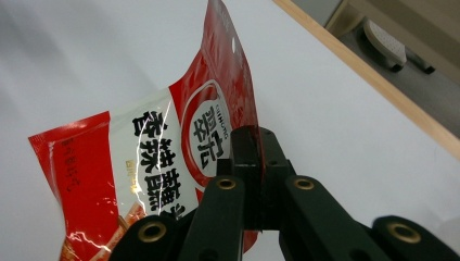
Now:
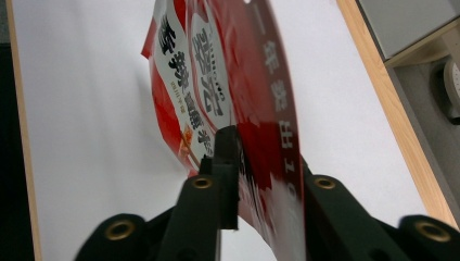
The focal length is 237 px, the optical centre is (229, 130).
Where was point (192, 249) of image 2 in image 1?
on the gripper
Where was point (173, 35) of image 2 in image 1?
moved
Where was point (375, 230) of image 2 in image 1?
on the gripper
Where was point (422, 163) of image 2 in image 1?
[387, 86]
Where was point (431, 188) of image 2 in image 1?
[406, 104]
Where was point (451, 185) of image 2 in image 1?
hidden
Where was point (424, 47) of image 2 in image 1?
[340, 17]
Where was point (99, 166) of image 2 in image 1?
[32, 195]
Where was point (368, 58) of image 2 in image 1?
[296, 15]
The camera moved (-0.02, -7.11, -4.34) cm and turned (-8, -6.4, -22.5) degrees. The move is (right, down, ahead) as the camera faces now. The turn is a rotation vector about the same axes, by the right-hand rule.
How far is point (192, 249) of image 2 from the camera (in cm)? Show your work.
In image 1: it moves with the camera, so can't triangulate
Estimated depth ≈ 4.8 cm
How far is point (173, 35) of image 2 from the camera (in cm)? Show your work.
In image 1: it moved, so can't triangulate
Estimated depth ≈ 15.7 cm
